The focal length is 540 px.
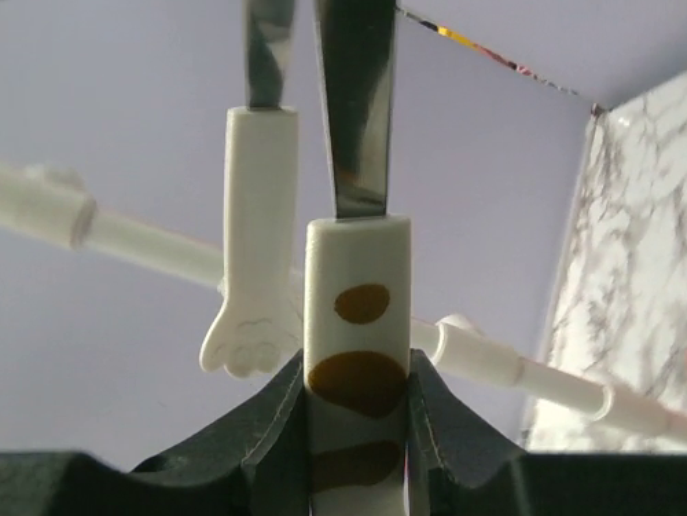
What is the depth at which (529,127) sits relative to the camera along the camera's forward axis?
856 mm

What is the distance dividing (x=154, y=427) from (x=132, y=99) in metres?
0.41

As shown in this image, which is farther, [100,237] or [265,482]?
[100,237]

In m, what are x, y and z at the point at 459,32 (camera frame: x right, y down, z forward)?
(0.177, -0.342, 0.827)

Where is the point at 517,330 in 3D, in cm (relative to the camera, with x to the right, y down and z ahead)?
(26.5, 11.1, 80.0)

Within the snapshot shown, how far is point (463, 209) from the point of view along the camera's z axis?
80.6 centimetres

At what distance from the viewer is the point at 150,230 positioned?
0.33 meters

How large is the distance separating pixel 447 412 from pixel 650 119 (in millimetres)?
784

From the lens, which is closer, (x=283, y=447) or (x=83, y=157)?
(x=283, y=447)

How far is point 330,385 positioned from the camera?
111mm

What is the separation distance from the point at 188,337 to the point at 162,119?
0.28m

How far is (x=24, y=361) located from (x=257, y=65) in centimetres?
62.1

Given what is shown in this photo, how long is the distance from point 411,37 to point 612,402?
0.62 metres

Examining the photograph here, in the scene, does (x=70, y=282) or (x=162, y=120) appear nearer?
(x=70, y=282)

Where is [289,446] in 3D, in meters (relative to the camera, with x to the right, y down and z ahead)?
(-0.010, 0.034, 0.095)

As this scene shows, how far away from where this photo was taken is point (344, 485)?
11.8 centimetres

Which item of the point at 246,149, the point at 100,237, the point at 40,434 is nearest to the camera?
the point at 246,149

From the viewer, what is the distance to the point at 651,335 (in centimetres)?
59.4

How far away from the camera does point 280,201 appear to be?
174 millimetres

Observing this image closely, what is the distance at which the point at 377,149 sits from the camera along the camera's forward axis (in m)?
0.10

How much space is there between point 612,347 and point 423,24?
1.788ft

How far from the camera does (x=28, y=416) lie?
2.058ft

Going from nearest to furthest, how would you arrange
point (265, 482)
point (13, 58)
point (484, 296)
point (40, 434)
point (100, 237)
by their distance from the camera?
point (265, 482) → point (100, 237) → point (40, 434) → point (13, 58) → point (484, 296)
